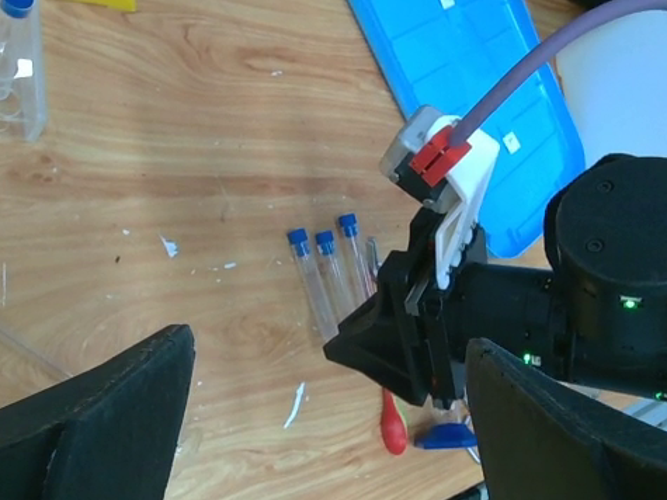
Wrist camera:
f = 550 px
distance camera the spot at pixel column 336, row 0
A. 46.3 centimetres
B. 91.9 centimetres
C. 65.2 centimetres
A

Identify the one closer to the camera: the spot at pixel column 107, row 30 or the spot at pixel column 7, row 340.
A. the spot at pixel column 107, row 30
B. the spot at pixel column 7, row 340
B

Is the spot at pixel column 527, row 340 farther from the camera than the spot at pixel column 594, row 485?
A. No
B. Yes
B

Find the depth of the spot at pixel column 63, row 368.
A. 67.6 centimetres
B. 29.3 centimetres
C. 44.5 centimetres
B

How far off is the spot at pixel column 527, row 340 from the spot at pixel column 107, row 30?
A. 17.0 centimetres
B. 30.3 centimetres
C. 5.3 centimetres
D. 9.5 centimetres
B

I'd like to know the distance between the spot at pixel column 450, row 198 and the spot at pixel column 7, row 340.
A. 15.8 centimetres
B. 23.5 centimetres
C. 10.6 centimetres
B

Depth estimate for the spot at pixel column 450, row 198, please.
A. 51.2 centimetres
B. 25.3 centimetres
B

